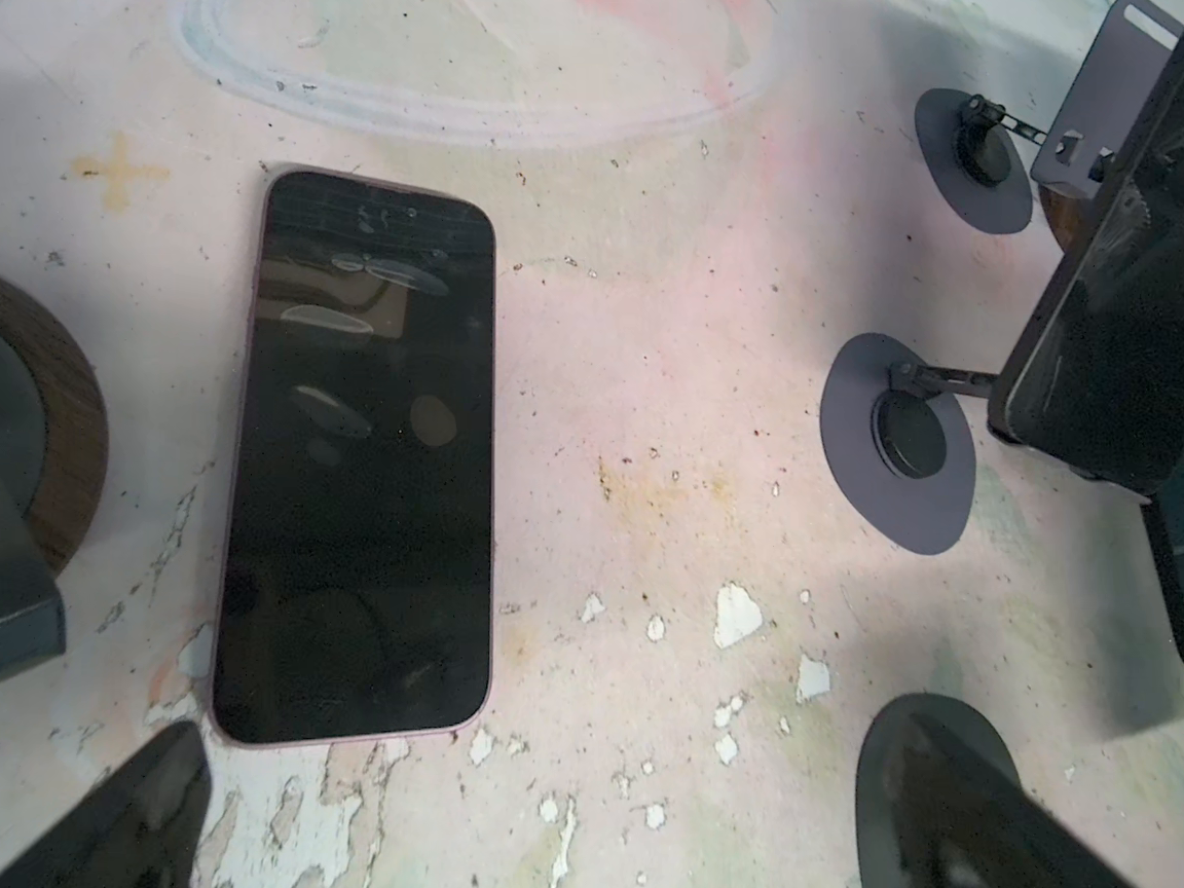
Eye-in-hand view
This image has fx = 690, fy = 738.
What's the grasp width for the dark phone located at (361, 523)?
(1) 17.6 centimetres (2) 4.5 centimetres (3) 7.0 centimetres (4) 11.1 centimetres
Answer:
3
